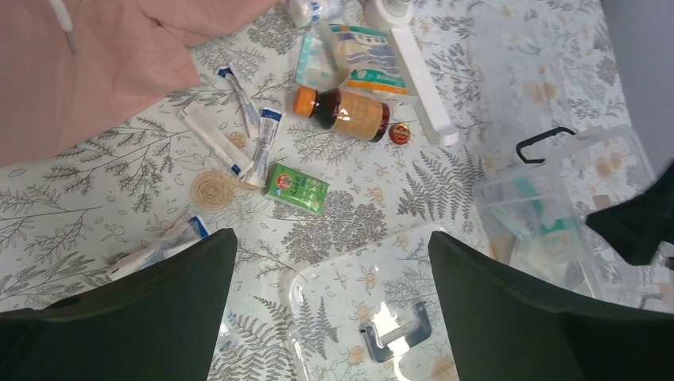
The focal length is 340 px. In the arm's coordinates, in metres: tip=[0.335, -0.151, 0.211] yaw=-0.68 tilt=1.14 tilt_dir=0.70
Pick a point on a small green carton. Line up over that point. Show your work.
Small green carton: at (296, 190)
Where the gripper would land: (257, 256)
Offset right in the image ≈ 0.030 m
Offset up in the image ≈ 0.064 m
Image right, in the arm's axes = (cos(yaw), sin(yaw)) = (cos(-0.68), sin(-0.68)) = (0.778, -0.629)
Image up, in the arm's axes = (-sin(yaw), cos(yaw)) = (0.629, 0.778)
Move = offset right · image right + offset up · image up = 0.030 · (0.778, -0.629) + 0.064 · (0.629, 0.778) = (0.064, 0.031) m
New position = tip + move = (0.335, -0.151) + (0.064, 0.031) = (0.399, -0.120) m
Distance to move = √(0.064² + 0.031²) = 0.071 m
Already lined up (within 0.02 m)? 0.071 ≥ 0.02, so no
